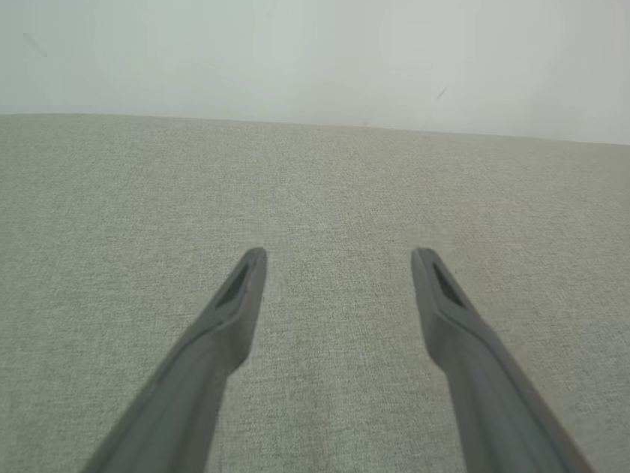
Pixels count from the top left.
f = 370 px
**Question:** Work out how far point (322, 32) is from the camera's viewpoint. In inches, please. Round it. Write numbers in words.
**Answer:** nineteen inches

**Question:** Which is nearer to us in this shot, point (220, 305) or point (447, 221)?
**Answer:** point (220, 305)

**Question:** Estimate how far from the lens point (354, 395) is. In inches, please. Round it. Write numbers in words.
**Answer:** seven inches

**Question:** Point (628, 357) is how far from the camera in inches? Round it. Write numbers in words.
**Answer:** nine inches

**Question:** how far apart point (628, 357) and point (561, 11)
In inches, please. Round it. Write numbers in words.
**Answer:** twenty inches

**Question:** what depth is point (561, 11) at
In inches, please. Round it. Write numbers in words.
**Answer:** twenty inches

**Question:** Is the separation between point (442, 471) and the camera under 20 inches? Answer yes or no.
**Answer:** yes

